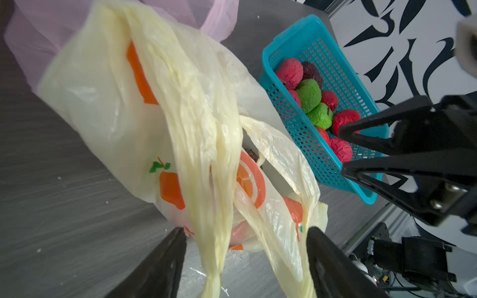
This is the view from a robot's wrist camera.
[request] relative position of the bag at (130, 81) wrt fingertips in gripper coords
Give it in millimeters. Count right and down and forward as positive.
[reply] (-65, -75, 39)
